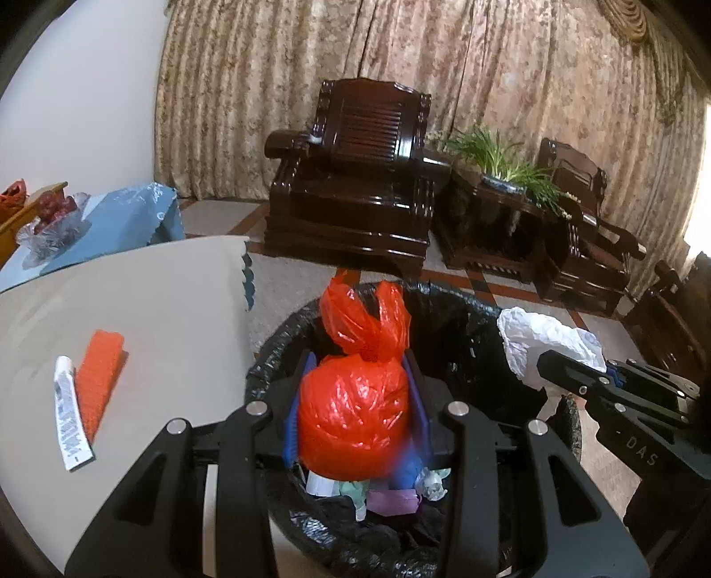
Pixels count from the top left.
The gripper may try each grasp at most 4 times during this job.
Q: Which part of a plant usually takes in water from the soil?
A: The roots usually take in water from the soil.
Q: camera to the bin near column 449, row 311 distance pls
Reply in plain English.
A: It's 0.34m away.
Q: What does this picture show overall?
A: A black gripper holds a knotted red plastic bag above a bin lined with a black bag, next to a pale table in a room with dark wooden chairs and patterned curtains.
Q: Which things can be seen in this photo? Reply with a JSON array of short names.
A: ["red plastic bag", "black-lined bin", "black gripper", "pale table", "white tube", "orange textured item", "dark wooden chairs", "green plant", "patterned curtains", "blue table covering"]
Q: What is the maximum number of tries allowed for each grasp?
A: Each grasp may be tried at most 4 times.
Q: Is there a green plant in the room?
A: Yes, a leafy green plant is in the background.
